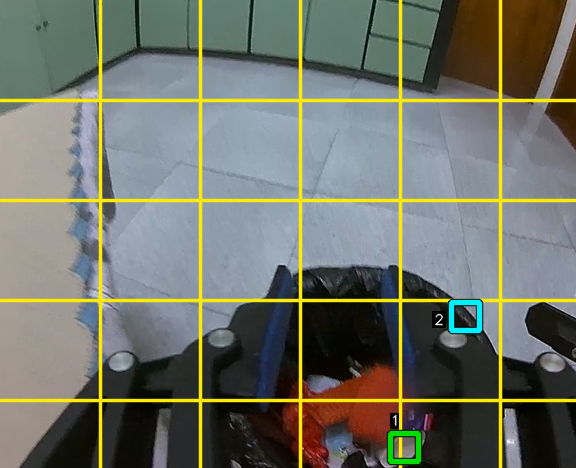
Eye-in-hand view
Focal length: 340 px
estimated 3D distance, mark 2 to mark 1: 203 mm
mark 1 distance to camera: 375 mm
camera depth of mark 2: 404 mm
